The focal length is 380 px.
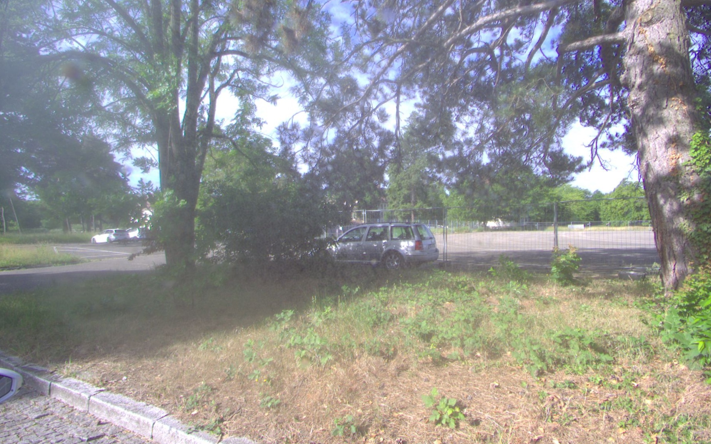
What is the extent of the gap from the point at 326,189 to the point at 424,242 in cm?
371

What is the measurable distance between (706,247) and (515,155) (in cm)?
700

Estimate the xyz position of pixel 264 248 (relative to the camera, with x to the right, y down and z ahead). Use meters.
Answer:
(-2.12, 0.59, 8.94)

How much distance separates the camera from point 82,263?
54.9ft

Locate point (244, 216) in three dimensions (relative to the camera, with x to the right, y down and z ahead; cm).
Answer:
(-257, -13, 891)

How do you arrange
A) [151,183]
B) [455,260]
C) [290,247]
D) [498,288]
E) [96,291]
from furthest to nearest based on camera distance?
[455,260]
[290,247]
[96,291]
[498,288]
[151,183]

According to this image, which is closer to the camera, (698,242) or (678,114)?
(698,242)

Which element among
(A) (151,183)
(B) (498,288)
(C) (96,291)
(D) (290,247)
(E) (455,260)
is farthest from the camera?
(E) (455,260)

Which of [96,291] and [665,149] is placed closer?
[665,149]

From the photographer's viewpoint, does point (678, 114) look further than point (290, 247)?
No

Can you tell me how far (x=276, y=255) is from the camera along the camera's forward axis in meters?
8.79

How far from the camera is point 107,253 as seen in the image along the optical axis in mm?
22038

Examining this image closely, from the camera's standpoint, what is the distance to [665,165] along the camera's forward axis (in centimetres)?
464

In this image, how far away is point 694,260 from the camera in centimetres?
437

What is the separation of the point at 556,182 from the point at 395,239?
5602 millimetres

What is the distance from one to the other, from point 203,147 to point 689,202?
31.0 ft

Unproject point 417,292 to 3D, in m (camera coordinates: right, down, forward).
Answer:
(1.09, 1.19, 6.75)

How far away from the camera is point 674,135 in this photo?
4602mm

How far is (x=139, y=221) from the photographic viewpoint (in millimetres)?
4997

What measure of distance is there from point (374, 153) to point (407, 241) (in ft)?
10.3

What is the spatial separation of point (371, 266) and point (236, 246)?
3754 millimetres

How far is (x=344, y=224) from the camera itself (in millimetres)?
9891

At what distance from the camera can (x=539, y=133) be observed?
9391mm
